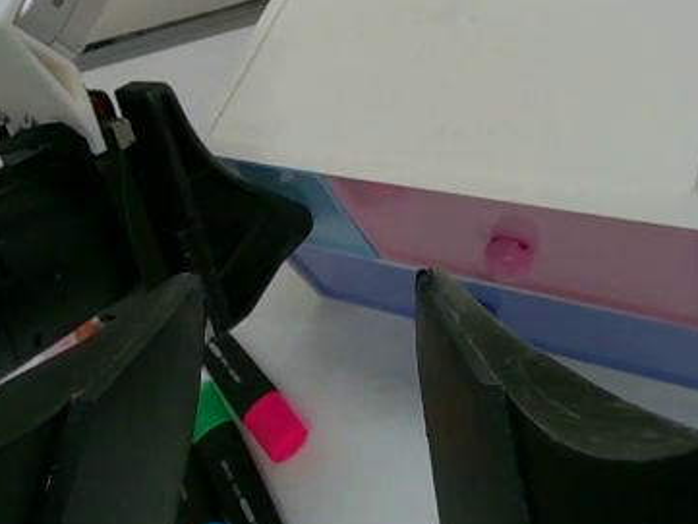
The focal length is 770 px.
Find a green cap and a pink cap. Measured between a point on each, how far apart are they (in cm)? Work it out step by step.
Green cap: pixel (213, 412), depth ≈ 44.0 cm
Pink cap: pixel (275, 424), depth ≈ 42.0 cm
Gap across the image ≈ 3.7 cm
Depth gap = 44.0 - 42.0 = 2.0 cm
Total distance = sqrt(gap across the image^2 + depth gap^2) = sqrt(3.7^2 + 2.0^2) = 4.2 cm
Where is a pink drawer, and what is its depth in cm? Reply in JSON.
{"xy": [631, 267], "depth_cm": 27.4}
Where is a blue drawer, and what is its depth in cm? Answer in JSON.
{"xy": [673, 354], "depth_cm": 33.0}
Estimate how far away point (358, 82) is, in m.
0.338
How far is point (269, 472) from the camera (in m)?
0.421
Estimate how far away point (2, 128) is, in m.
0.265
